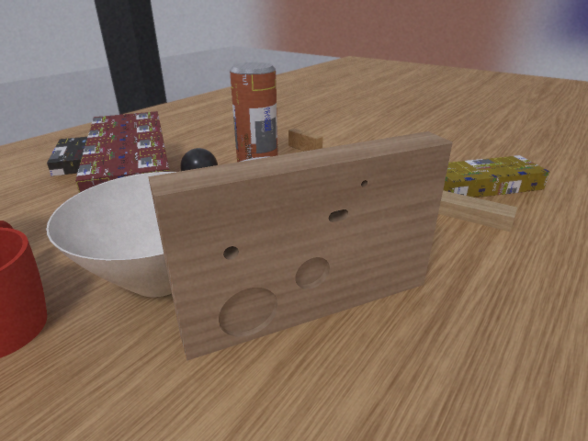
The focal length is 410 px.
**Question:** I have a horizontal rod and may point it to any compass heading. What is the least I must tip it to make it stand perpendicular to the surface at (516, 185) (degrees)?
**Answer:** 0

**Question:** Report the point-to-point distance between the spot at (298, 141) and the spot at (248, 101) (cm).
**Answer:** 15

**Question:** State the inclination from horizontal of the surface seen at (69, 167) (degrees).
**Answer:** 90

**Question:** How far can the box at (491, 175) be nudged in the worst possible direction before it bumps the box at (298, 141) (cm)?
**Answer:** 16

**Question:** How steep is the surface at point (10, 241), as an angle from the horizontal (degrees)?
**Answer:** 89

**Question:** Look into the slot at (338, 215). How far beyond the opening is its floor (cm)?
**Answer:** 1

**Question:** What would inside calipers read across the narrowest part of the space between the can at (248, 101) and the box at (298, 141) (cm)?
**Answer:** 7

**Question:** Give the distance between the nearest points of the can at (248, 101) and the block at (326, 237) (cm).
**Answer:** 22

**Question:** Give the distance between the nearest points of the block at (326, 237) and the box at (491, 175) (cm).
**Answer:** 15

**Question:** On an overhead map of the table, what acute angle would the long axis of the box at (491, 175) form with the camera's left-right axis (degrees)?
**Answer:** 13

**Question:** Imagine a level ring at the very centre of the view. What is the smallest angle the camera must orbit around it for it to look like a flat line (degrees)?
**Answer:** 31

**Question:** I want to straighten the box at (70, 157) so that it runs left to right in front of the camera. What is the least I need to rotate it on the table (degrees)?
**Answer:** 72

